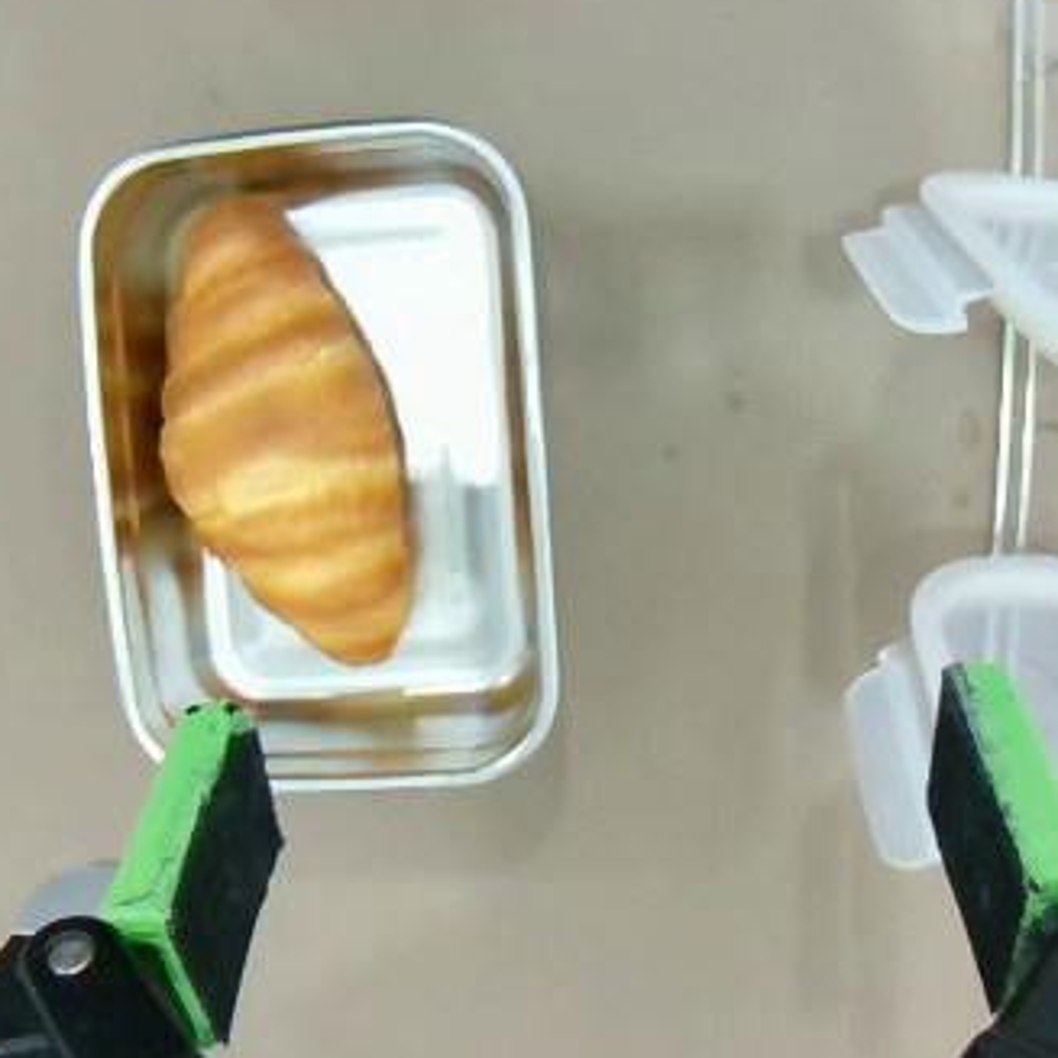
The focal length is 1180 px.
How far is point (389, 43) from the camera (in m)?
0.358
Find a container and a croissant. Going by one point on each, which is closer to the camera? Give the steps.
Container: pixel (409, 208), depth ≈ 36.3 cm
Croissant: pixel (279, 431), depth ≈ 32.4 cm
Comparison: 32.4 < 36.3
Closer to the camera: croissant
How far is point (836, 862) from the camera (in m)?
0.386
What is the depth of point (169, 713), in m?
0.346
